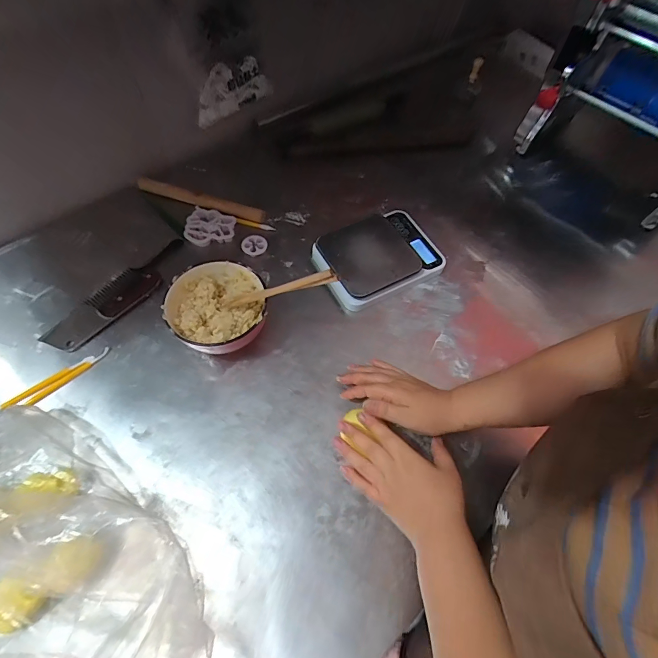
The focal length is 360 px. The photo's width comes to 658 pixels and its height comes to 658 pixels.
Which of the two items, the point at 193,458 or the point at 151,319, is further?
the point at 151,319

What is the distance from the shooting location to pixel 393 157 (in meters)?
0.792

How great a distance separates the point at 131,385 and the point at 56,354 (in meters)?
0.121

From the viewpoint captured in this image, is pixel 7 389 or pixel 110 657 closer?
pixel 110 657

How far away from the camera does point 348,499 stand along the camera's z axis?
454 mm

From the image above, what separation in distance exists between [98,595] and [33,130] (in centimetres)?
67.6

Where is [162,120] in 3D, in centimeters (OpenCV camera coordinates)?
(-28.9, -36.2, 63.4)

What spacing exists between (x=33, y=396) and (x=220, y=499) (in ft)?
0.957

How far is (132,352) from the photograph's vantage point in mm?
541

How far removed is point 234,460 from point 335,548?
163 mm

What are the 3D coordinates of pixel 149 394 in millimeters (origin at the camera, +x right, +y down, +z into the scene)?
(-251, 92, 510)

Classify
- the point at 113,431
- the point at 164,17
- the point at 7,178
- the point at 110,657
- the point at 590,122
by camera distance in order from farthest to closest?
the point at 590,122, the point at 7,178, the point at 164,17, the point at 113,431, the point at 110,657

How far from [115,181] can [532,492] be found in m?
0.804

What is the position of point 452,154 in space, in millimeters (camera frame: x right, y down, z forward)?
(287, -405, 849)

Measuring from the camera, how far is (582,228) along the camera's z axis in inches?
29.84

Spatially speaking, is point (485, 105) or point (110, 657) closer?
point (110, 657)

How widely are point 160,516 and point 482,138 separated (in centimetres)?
120.4

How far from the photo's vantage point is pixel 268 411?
0.507 meters

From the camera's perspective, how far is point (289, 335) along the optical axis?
558mm

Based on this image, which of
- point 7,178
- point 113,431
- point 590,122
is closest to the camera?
point 113,431

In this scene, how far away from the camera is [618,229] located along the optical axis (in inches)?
29.56

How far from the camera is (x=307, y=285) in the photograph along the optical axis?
423 millimetres

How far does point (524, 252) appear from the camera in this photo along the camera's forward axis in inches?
32.64
